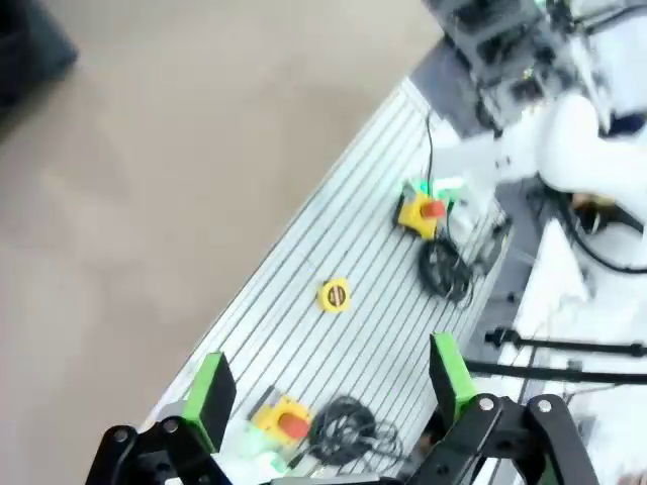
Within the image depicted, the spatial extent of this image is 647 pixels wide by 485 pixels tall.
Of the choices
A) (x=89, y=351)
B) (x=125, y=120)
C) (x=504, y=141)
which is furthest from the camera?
(x=504, y=141)

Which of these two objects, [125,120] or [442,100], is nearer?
[125,120]

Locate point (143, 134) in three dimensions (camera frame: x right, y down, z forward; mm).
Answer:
(-220, -137, 393)

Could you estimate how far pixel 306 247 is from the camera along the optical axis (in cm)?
66.5

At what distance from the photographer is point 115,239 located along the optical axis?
0.37 m

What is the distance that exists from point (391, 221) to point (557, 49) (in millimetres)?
1750

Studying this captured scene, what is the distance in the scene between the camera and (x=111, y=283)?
14.40 inches

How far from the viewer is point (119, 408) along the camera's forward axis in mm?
353

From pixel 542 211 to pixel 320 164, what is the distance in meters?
2.79

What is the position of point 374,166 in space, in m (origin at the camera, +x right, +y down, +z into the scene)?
(0.104, -0.173, 0.760)

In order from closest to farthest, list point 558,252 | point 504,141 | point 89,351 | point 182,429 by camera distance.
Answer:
point 182,429 → point 89,351 → point 504,141 → point 558,252

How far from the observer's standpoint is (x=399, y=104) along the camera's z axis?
32.11 inches

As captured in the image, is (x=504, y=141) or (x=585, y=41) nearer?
(x=504, y=141)

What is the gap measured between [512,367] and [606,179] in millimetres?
353

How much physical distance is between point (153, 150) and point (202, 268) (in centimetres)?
15.7

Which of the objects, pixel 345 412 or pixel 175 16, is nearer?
pixel 175 16

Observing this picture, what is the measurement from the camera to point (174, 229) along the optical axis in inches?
16.14

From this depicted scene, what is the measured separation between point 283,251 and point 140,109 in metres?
0.34

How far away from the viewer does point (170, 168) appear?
0.41 m

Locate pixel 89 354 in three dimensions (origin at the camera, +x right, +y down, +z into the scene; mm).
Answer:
(-266, 120, 343)

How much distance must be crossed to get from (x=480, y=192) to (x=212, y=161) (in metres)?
0.60

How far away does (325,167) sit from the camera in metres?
0.53

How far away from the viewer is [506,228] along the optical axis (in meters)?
0.96
